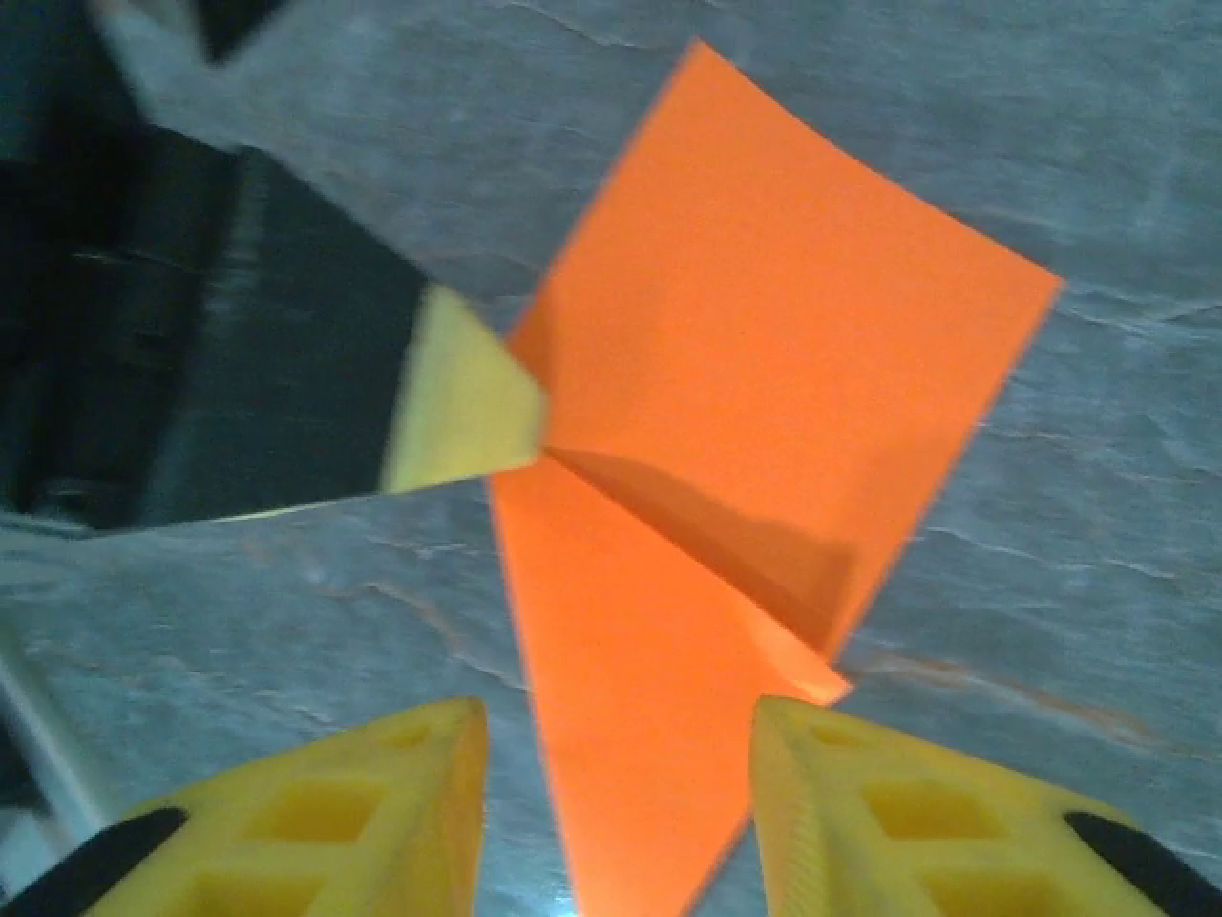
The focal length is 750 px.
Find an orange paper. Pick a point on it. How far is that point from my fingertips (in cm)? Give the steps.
Where the fingertips would meet: pixel (621, 733), depth ≈ 9.3 cm
Orange paper: pixel (770, 344), depth ≈ 18.5 cm
Forward = object depth - fingertip depth = 18.5 - 9.3 = 9.2 cm
Right of the fingertips ≈ 3.7 cm
Down from the fingertips ≈ -6.2 cm
Total distance = √(forward² + right² + down²) = √(9.2² + 3.7² + (-6.2)²) = 11.7 cm
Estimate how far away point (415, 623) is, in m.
0.21
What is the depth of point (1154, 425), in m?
0.16
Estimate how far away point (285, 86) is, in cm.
28.6
